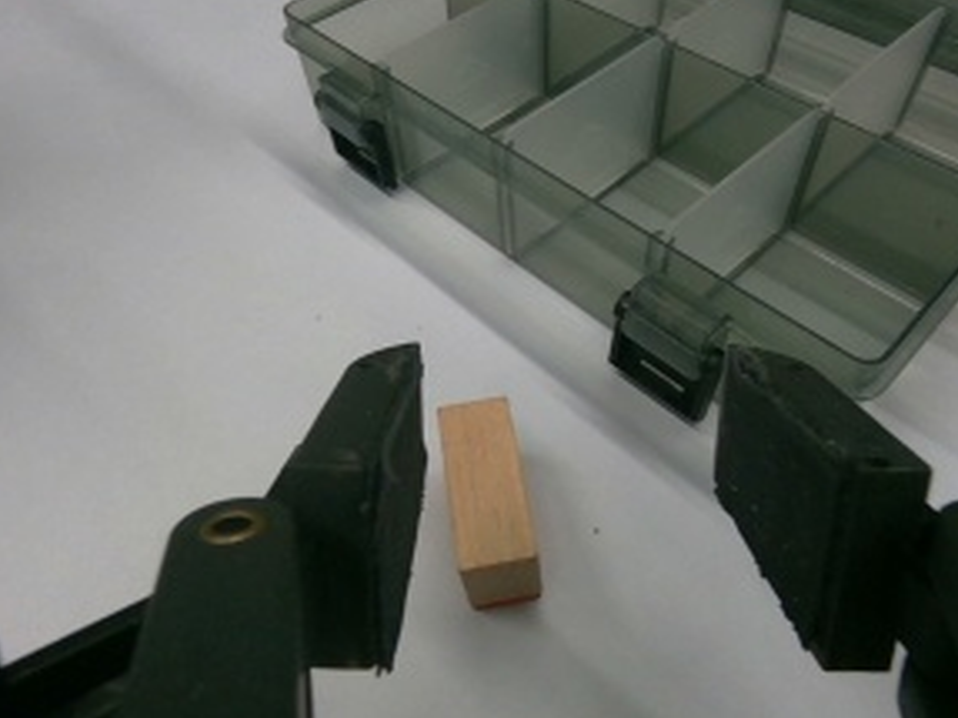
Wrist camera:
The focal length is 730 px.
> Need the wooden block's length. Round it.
4 cm
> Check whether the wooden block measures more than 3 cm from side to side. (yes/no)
no
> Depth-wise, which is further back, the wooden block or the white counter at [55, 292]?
the white counter
